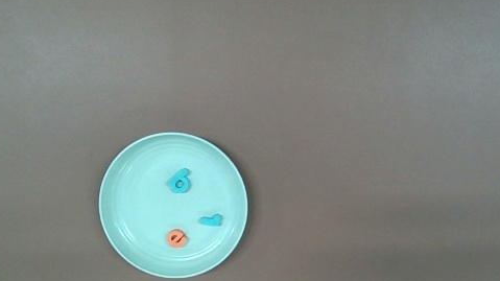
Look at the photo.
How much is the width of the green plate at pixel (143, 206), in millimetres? 199
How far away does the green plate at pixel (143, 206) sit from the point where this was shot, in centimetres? 55.7
